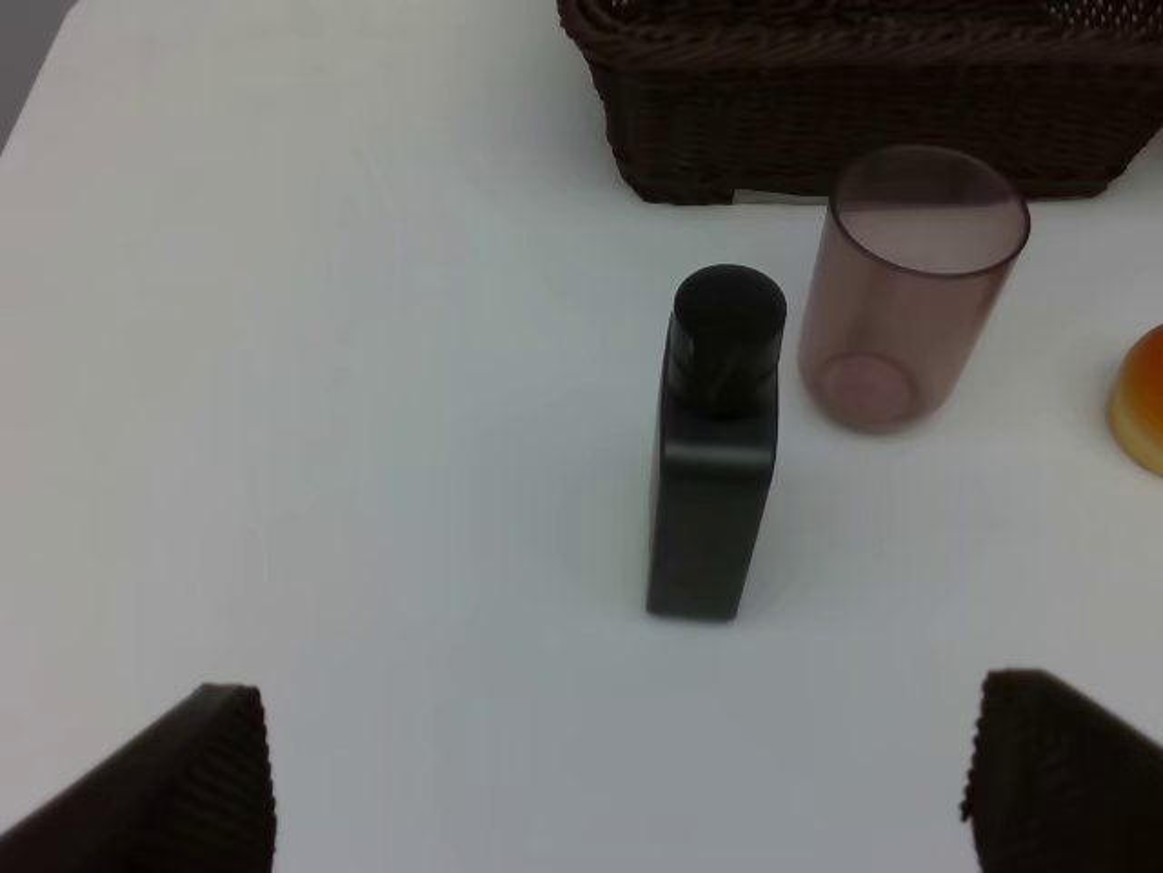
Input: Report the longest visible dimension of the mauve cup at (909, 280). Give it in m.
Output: 0.108 m
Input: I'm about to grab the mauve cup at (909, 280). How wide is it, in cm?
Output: 6.3 cm
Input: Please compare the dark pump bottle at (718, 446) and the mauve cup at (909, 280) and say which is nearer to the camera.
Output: the dark pump bottle
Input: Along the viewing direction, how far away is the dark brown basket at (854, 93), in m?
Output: 0.445 m
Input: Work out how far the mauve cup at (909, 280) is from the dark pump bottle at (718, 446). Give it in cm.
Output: 9.9 cm
